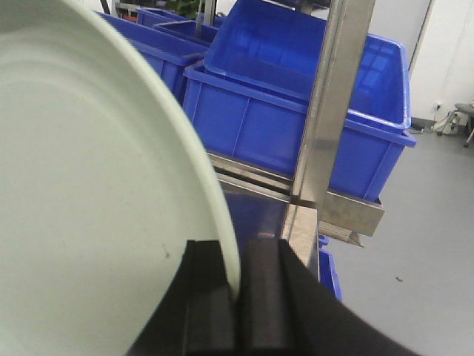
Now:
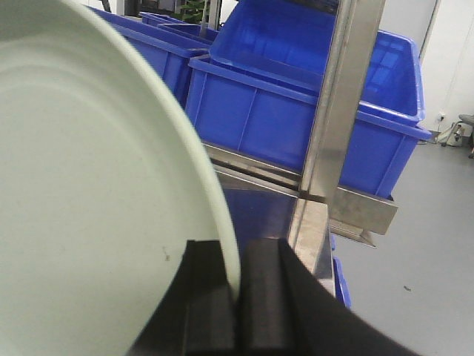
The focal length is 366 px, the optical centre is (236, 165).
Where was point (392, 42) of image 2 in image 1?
[382, 46]
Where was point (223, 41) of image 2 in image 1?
[217, 48]
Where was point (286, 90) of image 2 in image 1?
[277, 99]
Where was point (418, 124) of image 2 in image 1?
[404, 132]
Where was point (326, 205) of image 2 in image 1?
[315, 211]
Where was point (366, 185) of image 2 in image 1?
[355, 189]
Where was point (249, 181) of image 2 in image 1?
[243, 186]
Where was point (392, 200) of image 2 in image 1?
[379, 203]
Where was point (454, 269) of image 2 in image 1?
[445, 259]
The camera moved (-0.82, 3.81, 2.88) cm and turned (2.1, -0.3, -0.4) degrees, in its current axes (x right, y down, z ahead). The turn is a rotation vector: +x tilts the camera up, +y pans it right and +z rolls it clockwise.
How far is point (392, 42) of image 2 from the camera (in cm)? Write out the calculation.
Same point in image 1: (382, 46)
Lens distortion: small
With the camera's turn undone = (382, 46) rotated by (-2.1, 0.3, 0.4) degrees = (383, 61)
Parallax in y = 61 - 42 = 19 px
Pixels from centre = 61 - 165 = -104 px
Depth = (focal length * move down - pixels from centre * move ahead) / parallax = (366 * 3.81 - (-104) * 2.88) / 19 = (1394.46 - (-299.52)) / 19 = 1693.98 / 19 = 89.2 cm
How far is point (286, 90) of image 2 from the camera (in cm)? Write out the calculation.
Same point in image 1: (277, 99)
Lens distortion: small
With the camera's turn undone = (277, 99) rotated by (-2.1, 0.3, 0.4) degrees = (279, 113)
Parallax in y = 113 - 90 = 23 px
Pixels from centre = 113 - 165 = -52 px
Depth = (focal length * move down - pixels from centre * move ahead) / parallax = (366 * 3.81 - (-52) * 2.88) / 23 = (1394.46 - (-149.76)) / 23 = 1544.22 / 23 = 67.1 cm
